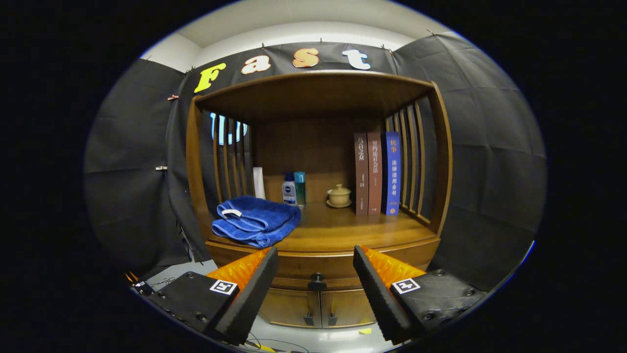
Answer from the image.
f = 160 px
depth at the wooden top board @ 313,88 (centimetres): 28.9
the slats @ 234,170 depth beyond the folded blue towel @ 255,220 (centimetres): 13.5
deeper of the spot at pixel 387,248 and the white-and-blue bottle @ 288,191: white-and-blue bottle @ 288,191
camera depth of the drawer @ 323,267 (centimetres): 27.0
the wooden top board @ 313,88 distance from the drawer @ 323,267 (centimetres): 42.1
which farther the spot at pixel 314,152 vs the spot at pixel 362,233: spot at pixel 314,152
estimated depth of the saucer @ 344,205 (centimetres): 52.0
